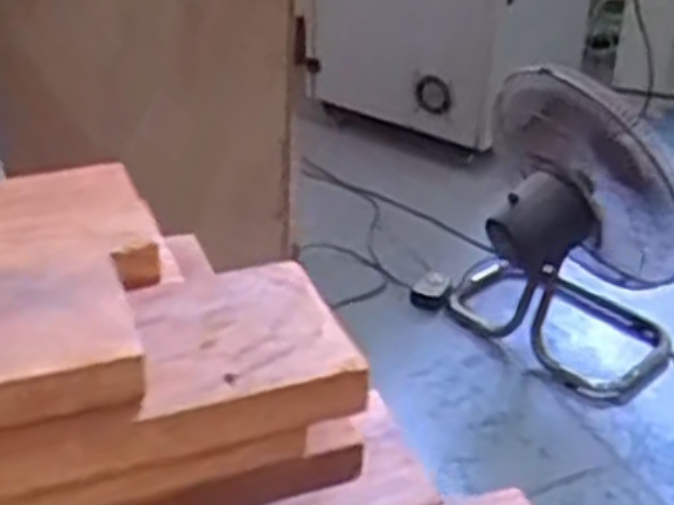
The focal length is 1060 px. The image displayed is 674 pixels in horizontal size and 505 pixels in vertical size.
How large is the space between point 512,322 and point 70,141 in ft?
4.015

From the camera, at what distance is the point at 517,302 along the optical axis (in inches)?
85.29

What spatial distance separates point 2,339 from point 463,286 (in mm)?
1933

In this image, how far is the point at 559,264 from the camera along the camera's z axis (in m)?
2.085

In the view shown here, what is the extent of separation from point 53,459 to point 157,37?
850 millimetres

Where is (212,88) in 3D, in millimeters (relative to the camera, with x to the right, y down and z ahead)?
(-129, -170, 1102)

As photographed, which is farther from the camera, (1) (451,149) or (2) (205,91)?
(1) (451,149)

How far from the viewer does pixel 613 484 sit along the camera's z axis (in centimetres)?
179.1

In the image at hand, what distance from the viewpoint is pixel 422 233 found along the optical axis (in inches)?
93.49

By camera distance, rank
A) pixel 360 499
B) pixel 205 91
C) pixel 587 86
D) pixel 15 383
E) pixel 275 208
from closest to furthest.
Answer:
1. pixel 15 383
2. pixel 360 499
3. pixel 205 91
4. pixel 275 208
5. pixel 587 86

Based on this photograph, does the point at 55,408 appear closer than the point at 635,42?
Yes

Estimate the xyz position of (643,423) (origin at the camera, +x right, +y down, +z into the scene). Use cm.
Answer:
(54.0, 30.1, 187.5)

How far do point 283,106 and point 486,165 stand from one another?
1404 mm

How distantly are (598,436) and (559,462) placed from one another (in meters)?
0.092

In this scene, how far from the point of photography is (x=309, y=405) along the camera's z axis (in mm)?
261

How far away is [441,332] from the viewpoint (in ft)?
6.838

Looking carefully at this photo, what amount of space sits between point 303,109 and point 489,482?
1198mm

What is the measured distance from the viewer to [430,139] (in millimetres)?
2573

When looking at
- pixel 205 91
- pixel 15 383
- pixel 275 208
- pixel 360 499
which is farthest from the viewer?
pixel 275 208

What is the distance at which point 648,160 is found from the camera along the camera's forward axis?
5.773 feet

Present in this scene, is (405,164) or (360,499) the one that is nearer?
(360,499)

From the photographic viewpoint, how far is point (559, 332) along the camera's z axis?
83.22 inches

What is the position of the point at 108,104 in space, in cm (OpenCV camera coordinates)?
(-23.0, -14.8, 106.9)
